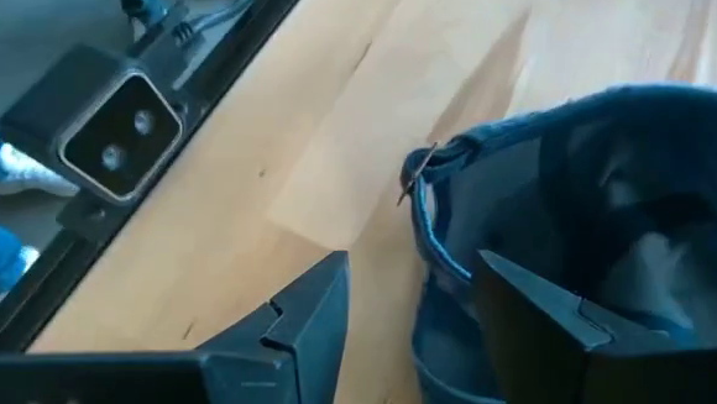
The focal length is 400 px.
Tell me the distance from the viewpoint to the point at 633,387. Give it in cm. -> It's 4.8 cm away.
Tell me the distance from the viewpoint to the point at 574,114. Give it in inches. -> The depth is 5.8 in.
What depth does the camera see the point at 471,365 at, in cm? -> Its depth is about 16.0 cm.
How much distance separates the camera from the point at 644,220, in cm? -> Approximately 16.9 cm.
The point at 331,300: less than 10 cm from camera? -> Yes.
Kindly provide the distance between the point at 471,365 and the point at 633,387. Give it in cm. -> My estimate is 12.1 cm.
